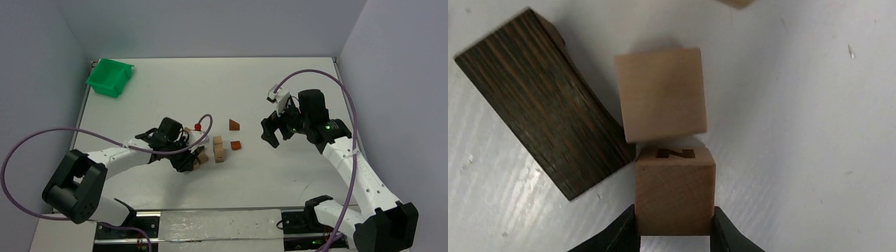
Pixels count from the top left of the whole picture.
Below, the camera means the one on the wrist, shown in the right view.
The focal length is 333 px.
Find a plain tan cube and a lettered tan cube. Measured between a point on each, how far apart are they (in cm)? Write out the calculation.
Plain tan cube: at (662, 94), depth: about 11.6 cm
Lettered tan cube: at (674, 192), depth: about 12.6 cm
Gap across the image: about 3.5 cm
Depth gap = 12.6 - 11.6 = 1.0 cm
Total distance = sqrt(gap across the image^2 + depth gap^2) = sqrt(3.5^2 + 1.0^2) = 3.6 cm
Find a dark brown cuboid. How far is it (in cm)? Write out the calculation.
Pixel: (541, 102)
Opposite edges: (494, 29), (598, 182)
Apparent size = sqrt((598 - 494)^2 + (182 - 29)^2) = 185 px
Physical size: about 5.9 cm
Depth = focal length * physical size / apparent size = 333 * 5.9 / 185 = 10.6 cm
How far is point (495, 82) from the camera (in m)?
0.108
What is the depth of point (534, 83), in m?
0.109
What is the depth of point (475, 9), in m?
0.126
